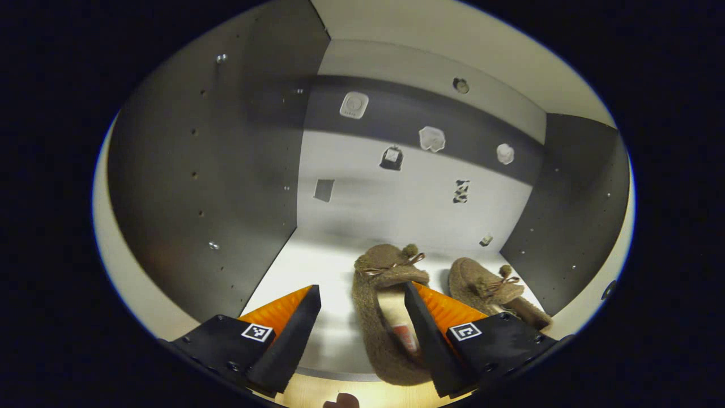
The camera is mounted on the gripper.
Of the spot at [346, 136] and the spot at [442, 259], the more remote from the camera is the spot at [442, 259].
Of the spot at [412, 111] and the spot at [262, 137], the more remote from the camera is the spot at [412, 111].
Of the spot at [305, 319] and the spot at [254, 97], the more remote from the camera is the spot at [254, 97].
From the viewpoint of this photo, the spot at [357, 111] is 29 centimetres away.
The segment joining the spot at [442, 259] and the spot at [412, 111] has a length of 35 centimetres.
